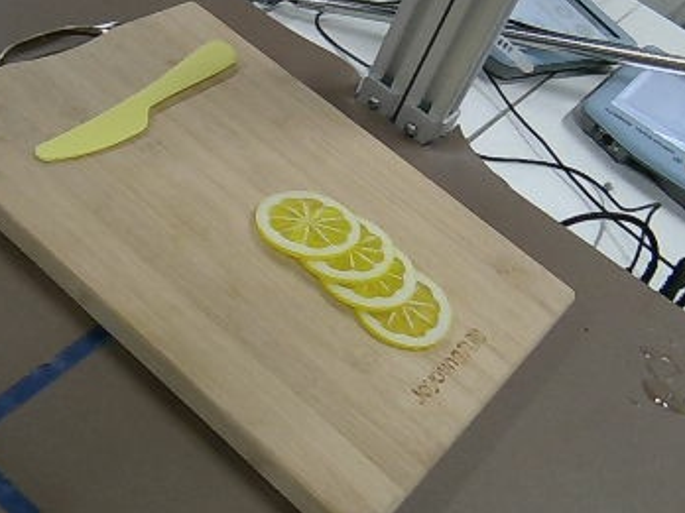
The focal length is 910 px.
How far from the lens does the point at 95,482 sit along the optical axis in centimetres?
38.5

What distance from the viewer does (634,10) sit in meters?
1.16

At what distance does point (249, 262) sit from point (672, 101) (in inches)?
26.07

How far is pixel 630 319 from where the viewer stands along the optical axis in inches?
23.12

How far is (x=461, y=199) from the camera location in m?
0.60

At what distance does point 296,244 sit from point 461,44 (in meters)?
0.19

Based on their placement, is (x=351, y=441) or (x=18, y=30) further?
(x=18, y=30)

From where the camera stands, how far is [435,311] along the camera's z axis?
500 mm

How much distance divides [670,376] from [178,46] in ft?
1.22

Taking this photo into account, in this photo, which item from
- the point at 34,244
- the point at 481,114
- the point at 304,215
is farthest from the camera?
the point at 481,114

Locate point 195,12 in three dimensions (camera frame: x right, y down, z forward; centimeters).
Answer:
(-10.1, -16.9, 62.5)

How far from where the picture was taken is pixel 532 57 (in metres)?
0.95

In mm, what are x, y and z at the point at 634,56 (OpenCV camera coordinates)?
(301, -207, 957)

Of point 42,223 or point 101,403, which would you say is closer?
point 101,403

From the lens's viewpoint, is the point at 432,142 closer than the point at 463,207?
No

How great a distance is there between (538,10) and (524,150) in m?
0.23

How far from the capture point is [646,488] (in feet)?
1.62

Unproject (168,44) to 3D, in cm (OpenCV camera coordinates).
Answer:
(-11.3, -13.9, 58.8)

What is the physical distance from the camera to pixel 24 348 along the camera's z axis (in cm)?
41.7

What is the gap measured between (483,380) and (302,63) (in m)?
0.28

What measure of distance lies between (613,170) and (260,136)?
46.4 centimetres

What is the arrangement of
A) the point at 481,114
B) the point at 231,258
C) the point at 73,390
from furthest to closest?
1. the point at 481,114
2. the point at 231,258
3. the point at 73,390

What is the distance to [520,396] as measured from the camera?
0.51 metres
